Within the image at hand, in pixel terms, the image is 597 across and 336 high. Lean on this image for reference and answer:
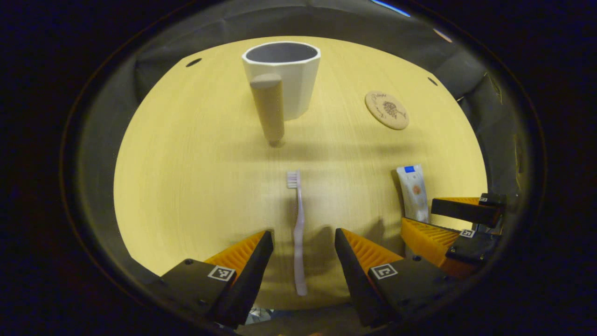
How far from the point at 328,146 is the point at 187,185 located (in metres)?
0.183

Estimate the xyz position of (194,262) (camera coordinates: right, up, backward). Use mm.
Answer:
(-69, -69, -63)

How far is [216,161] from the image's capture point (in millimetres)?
159

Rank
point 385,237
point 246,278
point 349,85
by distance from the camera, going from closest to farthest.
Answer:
1. point 246,278
2. point 385,237
3. point 349,85

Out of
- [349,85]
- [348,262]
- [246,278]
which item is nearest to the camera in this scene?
[246,278]

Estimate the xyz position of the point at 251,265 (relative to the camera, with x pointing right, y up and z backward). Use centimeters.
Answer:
(-3.2, -7.4, -8.0)

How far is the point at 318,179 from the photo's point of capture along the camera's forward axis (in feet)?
0.527

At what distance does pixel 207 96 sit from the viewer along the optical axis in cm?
18.5

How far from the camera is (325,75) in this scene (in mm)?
205

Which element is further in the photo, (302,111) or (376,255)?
(302,111)

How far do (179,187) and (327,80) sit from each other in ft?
0.935

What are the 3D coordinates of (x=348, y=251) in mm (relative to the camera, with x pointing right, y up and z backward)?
(39, -71, -96)

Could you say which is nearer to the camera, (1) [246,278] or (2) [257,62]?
(1) [246,278]

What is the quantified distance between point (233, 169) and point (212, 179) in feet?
0.099

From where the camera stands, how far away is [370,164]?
0.551 ft

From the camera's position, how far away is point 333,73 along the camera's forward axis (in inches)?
8.20

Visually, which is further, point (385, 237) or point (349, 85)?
point (349, 85)

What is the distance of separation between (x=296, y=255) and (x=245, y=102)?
9.00 inches

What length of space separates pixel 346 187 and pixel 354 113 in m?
0.120

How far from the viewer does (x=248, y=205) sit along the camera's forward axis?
149mm

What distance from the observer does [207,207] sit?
0.474 ft

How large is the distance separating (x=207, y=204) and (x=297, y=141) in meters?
0.135

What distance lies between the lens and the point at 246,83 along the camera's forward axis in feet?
0.633
